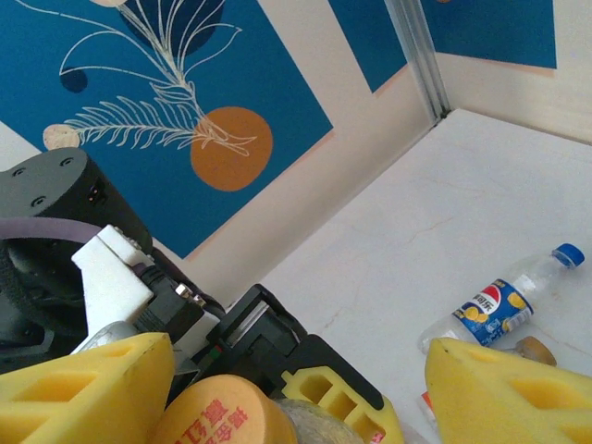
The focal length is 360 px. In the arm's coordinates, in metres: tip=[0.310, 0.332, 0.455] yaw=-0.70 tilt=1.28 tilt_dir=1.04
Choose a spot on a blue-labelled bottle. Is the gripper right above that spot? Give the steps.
Blue-labelled bottle: pixel (495, 309)
Where the gripper would land: (380, 415)
Gap right in the picture ≈ 0.065 m
Gap up in the picture ≈ 0.192 m
Picture right, in the arm's axes = (cos(yaw), sin(yaw)) = (cos(-0.70), sin(-0.70)) = (0.765, -0.644)
Picture up, in the arm's axes = (-sin(yaw), cos(yaw)) = (0.644, 0.765)
Move = gap right × picture right + gap up × picture up = 0.065 × (0.765, -0.644) + 0.192 × (0.644, 0.765) = (0.173, 0.105) m
Target = tip + move = (0.310, 0.332) + (0.173, 0.105) = (0.483, 0.437) m
Distance to move = √(0.173² + 0.105²) = 0.202 m
Lined up (within 0.02 m)? 0.202 ≥ 0.02, so no
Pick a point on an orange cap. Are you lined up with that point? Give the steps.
Orange cap: pixel (216, 416)
Where the gripper would land: (380, 415)
Gap right in the picture ≈ -0.011 m
Gap up in the picture ≈ -0.018 m
Picture right, in the arm's axes = (cos(yaw), sin(yaw)) = (cos(-0.70), sin(-0.70)) = (0.765, -0.644)
Picture up, in the arm's axes = (-sin(yaw), cos(yaw)) = (0.644, 0.765)
Move = gap right × picture right + gap up × picture up = -0.011 × (0.765, -0.644) + (-0.018) × (0.644, 0.765) = (-0.020, -0.007) m
Target = tip + move = (0.310, 0.332) + (-0.020, -0.007) = (0.290, 0.325) m
Distance to move = √((-0.020)² + (-0.007)²) = 0.021 m
Lined up (within 0.02 m)? 0.021 ≥ 0.02, so no
